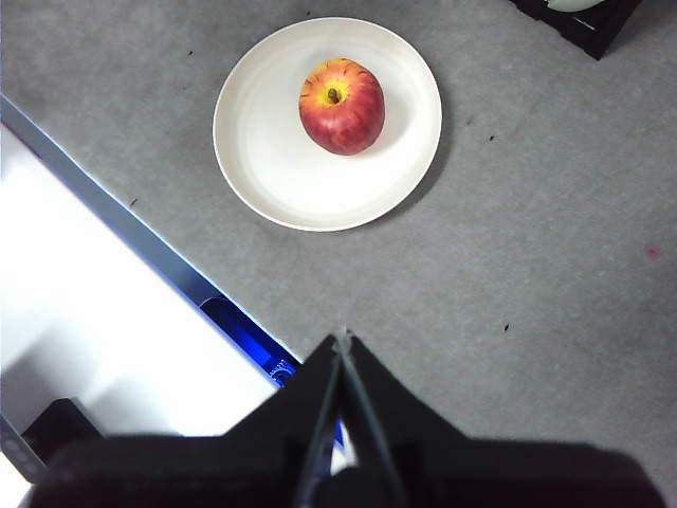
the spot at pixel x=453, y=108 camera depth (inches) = 17.0
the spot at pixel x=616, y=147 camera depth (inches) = 16.0
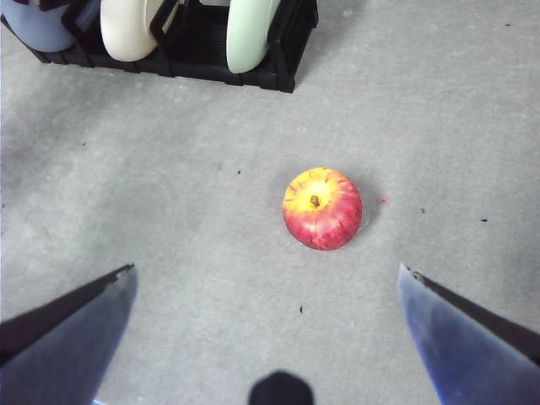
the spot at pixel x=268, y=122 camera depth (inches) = 17.5
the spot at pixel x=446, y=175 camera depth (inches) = 14.7
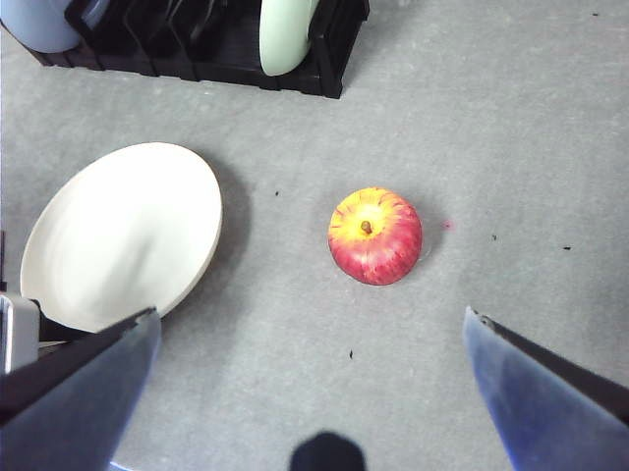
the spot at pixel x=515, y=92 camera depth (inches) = 16.1
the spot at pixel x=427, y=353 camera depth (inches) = 13.2
